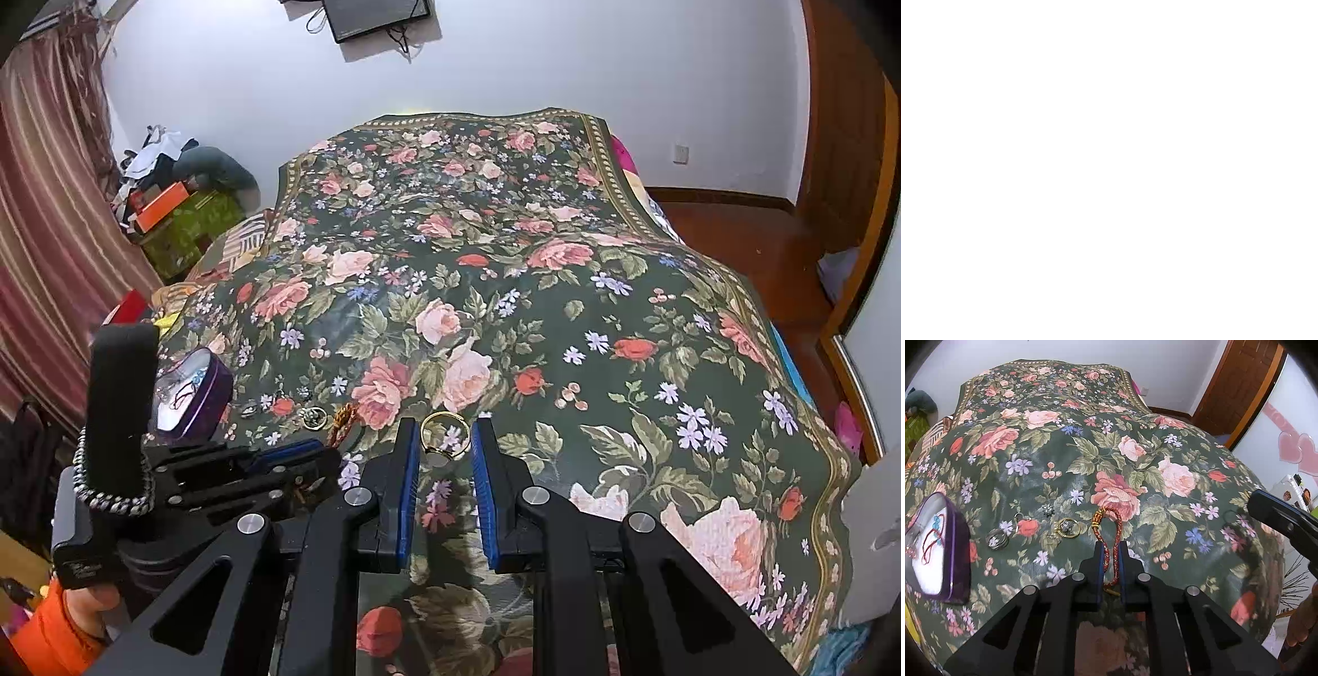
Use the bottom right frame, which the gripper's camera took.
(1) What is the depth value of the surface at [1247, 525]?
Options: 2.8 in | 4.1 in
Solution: 4.1 in
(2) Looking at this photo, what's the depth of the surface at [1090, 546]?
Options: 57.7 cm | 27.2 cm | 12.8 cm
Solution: 12.8 cm
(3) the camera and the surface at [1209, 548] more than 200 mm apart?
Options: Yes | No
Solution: No
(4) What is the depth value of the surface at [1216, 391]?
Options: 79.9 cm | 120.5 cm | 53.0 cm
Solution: 120.5 cm
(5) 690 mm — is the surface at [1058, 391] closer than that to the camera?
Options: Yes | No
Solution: Yes
